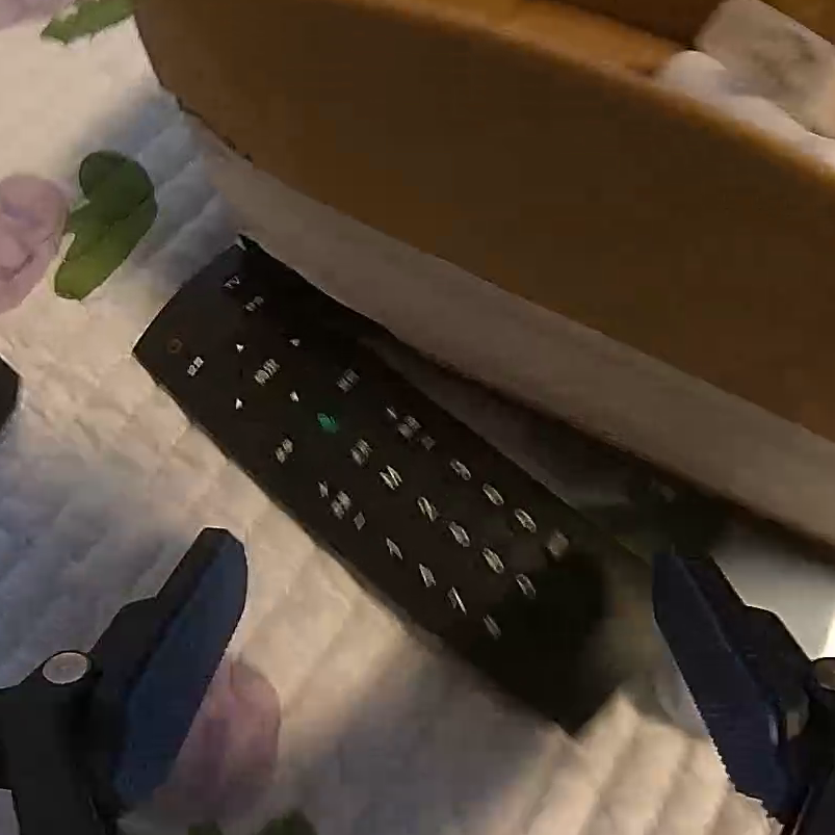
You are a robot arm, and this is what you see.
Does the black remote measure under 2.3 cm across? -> no
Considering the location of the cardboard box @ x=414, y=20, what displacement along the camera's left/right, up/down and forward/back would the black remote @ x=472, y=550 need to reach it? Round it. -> left by 1 cm / up by 8 cm / back by 6 cm
